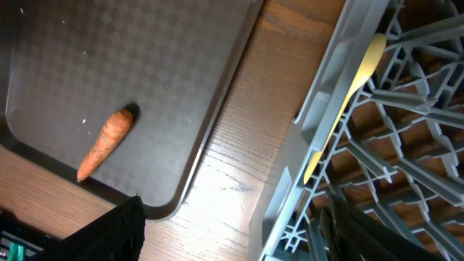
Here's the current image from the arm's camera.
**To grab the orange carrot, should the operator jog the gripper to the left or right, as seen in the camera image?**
left

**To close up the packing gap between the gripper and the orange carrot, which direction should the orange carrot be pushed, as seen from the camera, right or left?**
right

